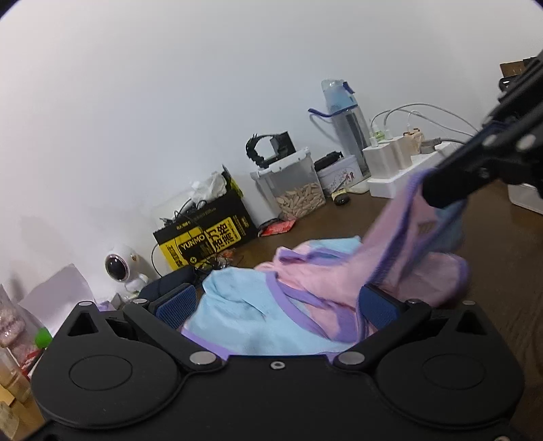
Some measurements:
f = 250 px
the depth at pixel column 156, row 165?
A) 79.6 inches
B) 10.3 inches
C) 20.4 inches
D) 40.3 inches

C)

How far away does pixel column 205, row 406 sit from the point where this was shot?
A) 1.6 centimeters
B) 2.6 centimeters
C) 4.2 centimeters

C)

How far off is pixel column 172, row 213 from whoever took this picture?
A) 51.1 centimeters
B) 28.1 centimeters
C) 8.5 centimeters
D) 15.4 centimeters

A)

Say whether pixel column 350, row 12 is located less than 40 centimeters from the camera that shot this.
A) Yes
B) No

B)

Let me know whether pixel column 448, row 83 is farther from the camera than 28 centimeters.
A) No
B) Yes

B)

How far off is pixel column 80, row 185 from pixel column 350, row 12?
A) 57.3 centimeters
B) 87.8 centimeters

B)

